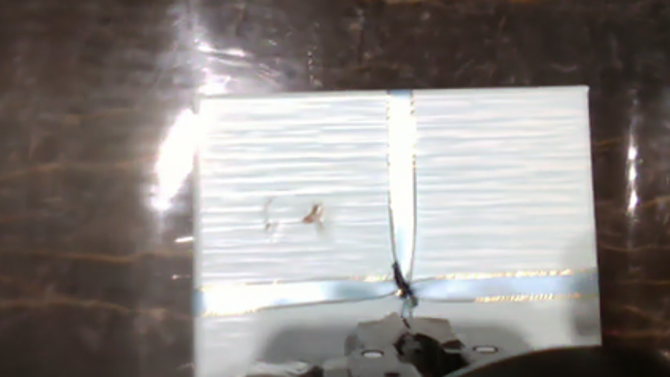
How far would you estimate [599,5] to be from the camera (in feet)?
1.047

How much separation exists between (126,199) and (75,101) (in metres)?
0.046

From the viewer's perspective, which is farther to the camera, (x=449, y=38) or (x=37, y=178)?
(x=449, y=38)

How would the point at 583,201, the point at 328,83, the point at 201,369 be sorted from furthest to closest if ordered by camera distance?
1. the point at 328,83
2. the point at 583,201
3. the point at 201,369

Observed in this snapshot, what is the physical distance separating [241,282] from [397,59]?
0.382 ft

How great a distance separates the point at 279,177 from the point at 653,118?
0.543 ft

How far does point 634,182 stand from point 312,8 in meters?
0.154

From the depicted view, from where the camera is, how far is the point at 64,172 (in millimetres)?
289

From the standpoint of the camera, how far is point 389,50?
12.10 inches

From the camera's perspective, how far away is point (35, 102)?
0.289 metres

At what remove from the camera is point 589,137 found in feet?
0.932

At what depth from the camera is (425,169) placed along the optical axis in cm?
27.3

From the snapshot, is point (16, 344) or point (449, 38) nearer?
point (16, 344)

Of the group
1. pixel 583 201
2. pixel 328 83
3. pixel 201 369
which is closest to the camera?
pixel 201 369

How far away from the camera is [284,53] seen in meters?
0.302

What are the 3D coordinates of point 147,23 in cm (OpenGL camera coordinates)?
(-7.9, 6.9, -29.6)

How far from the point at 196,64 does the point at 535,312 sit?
16.6 centimetres

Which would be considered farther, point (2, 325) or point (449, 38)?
point (449, 38)

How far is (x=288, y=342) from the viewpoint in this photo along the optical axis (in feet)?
0.866

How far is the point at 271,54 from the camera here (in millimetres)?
301

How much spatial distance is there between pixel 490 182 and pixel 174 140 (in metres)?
0.127

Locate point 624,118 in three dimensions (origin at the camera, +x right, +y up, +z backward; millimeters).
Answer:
(122, 30, -317)

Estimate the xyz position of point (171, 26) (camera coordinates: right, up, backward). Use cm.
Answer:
(-6.9, 6.8, -29.7)
